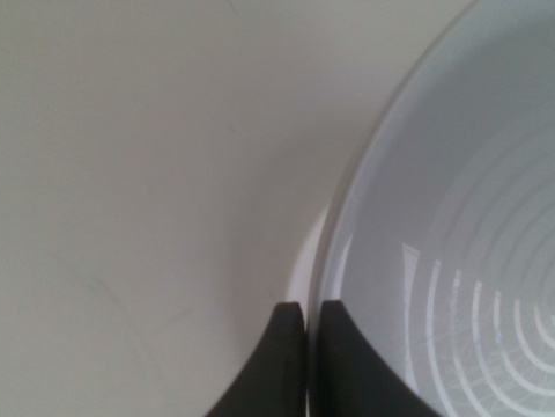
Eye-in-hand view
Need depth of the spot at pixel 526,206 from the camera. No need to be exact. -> 14 cm
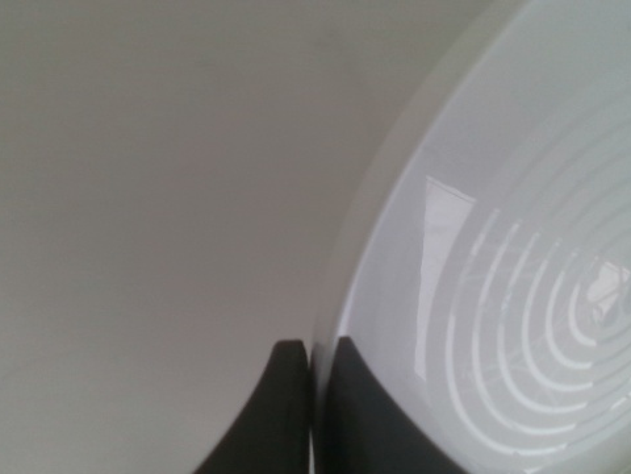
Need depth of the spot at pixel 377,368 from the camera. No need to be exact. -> 12 cm
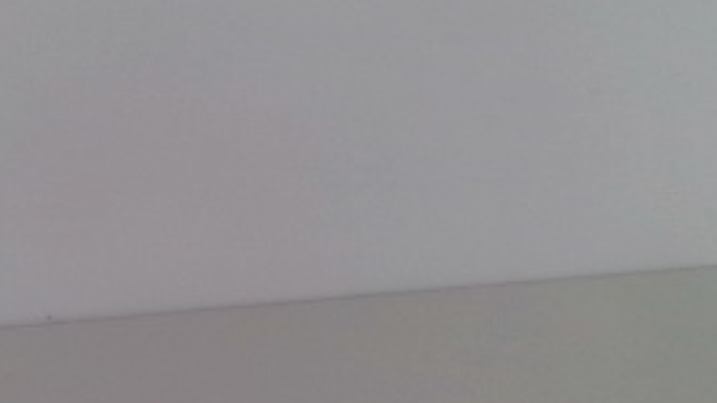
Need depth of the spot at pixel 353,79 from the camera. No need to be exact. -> 63 cm
